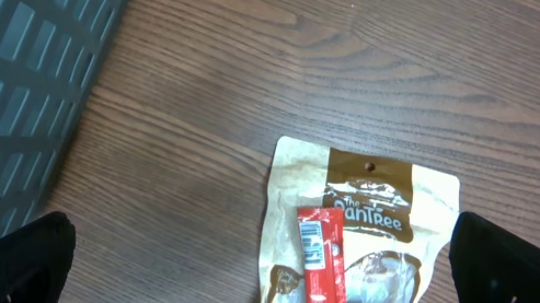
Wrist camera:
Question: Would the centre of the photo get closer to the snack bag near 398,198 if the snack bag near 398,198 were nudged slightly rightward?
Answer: no

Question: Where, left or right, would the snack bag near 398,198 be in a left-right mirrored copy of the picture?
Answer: left

